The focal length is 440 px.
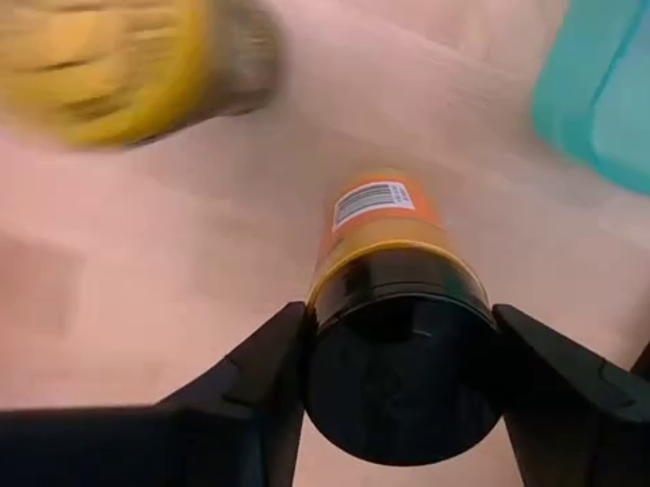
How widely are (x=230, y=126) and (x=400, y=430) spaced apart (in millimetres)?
148

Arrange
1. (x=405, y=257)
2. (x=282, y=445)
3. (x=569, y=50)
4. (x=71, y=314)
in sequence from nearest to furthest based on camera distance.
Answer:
(x=282, y=445)
(x=405, y=257)
(x=569, y=50)
(x=71, y=314)

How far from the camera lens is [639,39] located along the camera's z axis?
0.557 feet

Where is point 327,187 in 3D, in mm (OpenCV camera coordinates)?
(1, -25, 198)

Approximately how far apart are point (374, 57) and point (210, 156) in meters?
0.082

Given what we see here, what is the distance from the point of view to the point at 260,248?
0.210 meters

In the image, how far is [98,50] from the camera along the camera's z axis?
0.081m

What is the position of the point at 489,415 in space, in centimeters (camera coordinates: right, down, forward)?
(3.3, 3.5, 8.6)

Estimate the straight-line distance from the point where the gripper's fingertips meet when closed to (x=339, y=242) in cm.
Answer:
2.8

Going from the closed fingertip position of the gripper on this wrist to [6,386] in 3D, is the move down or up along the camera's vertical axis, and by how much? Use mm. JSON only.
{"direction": "down", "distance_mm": 56}

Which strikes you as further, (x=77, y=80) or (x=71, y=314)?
(x=71, y=314)

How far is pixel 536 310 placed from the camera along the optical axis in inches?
8.37

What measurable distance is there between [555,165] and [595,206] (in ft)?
0.094

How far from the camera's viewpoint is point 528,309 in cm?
21.3

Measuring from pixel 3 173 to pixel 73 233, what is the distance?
0.122 feet

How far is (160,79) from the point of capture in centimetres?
8.3

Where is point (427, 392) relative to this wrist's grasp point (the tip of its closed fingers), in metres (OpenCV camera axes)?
(0.000, 0.010, -0.023)

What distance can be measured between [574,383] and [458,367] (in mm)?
23

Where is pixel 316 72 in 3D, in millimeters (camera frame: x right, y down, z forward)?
(-3, -71, 183)

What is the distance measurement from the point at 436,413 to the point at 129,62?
0.088 meters

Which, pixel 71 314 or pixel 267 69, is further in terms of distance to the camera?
pixel 71 314

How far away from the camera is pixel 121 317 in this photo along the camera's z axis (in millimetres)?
226

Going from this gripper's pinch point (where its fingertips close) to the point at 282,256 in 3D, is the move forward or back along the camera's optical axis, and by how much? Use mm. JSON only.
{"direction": "forward", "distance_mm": 103}

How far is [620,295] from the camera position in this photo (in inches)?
8.17

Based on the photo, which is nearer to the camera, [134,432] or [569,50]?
[134,432]

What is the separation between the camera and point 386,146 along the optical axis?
191 millimetres

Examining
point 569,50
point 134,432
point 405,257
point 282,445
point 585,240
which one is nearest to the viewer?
point 134,432
